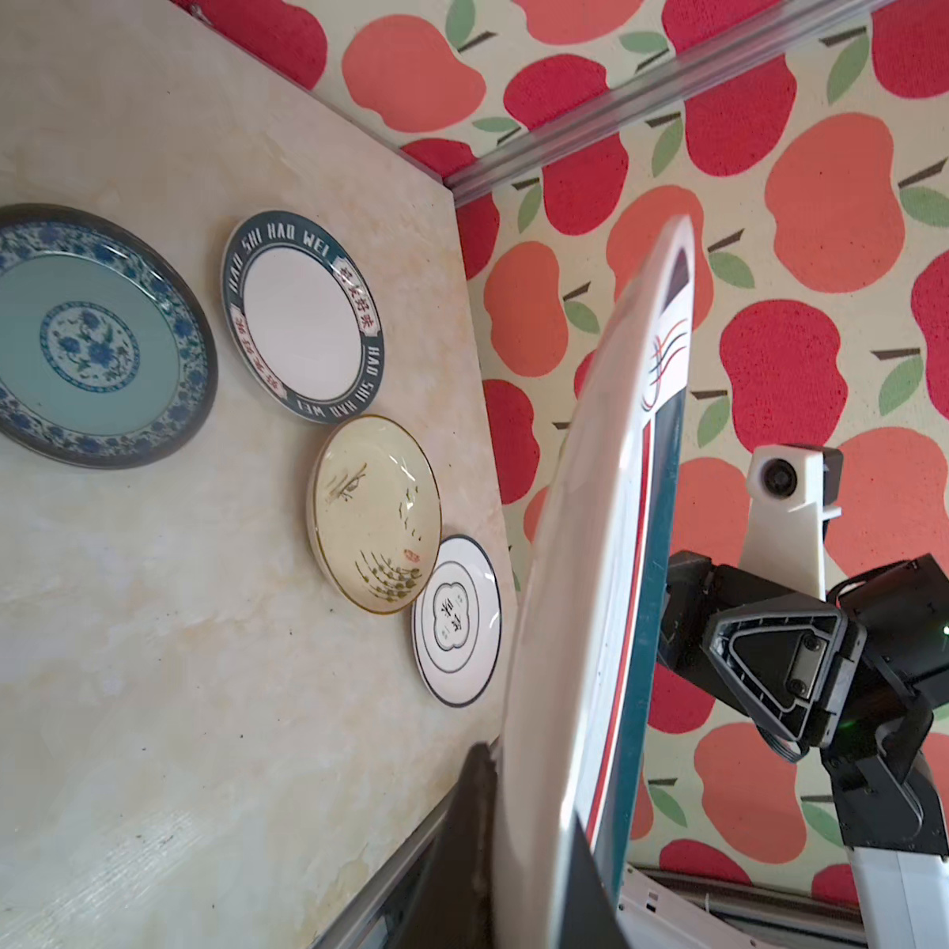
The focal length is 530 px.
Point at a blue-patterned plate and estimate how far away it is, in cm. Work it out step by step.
Position in the image: (81, 361)
Endpoints: (59, 459), (116, 225)
Span in the image = sqrt((116 - 59)^2 + (459 - 225)^2) = 241 px
Real span: about 14.9 cm
Depth = focal length * real span / span in the image = 530 * 14.9 / 241 = 32.8 cm
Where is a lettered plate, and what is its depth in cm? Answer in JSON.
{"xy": [308, 330], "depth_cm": 49.7}
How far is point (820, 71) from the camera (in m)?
0.609
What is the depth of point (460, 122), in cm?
69.1
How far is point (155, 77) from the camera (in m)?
0.402
